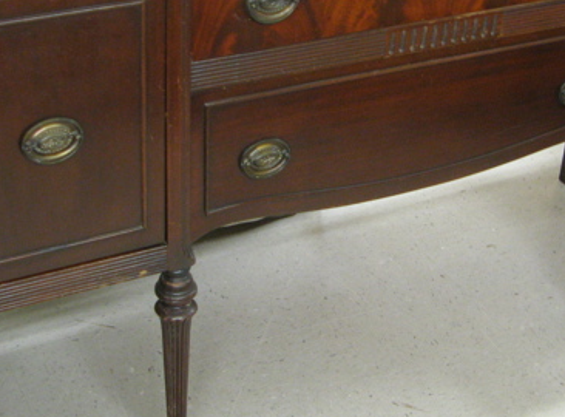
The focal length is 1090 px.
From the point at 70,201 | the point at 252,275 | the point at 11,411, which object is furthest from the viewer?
the point at 252,275

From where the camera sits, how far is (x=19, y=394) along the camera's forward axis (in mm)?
1985

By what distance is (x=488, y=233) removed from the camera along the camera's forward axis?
96.6 inches

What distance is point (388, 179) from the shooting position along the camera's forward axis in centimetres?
172

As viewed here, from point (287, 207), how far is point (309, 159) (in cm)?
9

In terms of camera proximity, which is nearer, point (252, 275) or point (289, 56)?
point (289, 56)

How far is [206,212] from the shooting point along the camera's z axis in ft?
5.24

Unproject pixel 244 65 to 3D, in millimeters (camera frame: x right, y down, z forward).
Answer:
(-52, -195, 1482)

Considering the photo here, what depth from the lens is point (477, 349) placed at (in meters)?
2.13

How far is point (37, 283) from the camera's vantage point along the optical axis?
1.51 meters

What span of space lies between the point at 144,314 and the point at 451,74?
858 mm

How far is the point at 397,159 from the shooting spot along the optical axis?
1.70 m

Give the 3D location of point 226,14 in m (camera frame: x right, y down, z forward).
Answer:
(-0.07, -0.26, 1.43)

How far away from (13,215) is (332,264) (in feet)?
3.39

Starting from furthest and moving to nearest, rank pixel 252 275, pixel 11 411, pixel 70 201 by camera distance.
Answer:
1. pixel 252 275
2. pixel 11 411
3. pixel 70 201

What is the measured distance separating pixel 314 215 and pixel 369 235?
5.8 inches

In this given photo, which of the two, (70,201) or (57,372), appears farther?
(57,372)

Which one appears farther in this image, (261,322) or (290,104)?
(261,322)

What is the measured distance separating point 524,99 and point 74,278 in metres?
0.78

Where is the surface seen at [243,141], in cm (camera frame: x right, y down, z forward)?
(-6, -10, 155)

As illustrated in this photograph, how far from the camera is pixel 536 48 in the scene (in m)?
1.73

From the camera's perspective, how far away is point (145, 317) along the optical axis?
2183mm

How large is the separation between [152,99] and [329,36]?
27cm
